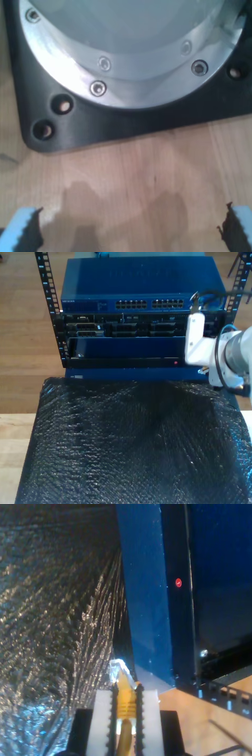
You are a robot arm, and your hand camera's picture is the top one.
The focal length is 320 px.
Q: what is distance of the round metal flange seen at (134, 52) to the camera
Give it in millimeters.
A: Approximately 105 millimeters.
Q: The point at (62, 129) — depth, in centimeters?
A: Maybe 17.9 centimeters.
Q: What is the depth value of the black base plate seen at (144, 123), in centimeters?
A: Somewhere near 16.2 centimeters.
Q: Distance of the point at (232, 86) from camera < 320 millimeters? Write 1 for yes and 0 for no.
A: 1
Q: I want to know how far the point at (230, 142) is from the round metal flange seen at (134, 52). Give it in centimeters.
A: Roughly 9.4 centimeters in a straight line.
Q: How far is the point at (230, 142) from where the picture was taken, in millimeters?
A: It's about 174 millimeters away.
